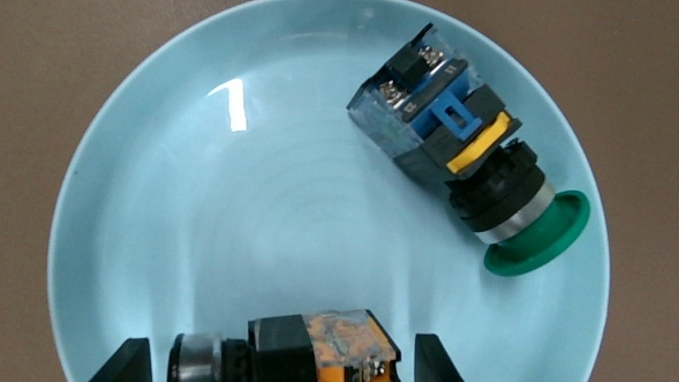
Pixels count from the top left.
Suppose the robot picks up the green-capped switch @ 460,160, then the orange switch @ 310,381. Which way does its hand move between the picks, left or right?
left
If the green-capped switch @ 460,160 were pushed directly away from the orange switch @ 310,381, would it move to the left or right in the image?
right
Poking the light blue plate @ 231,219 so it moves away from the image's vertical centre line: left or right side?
right
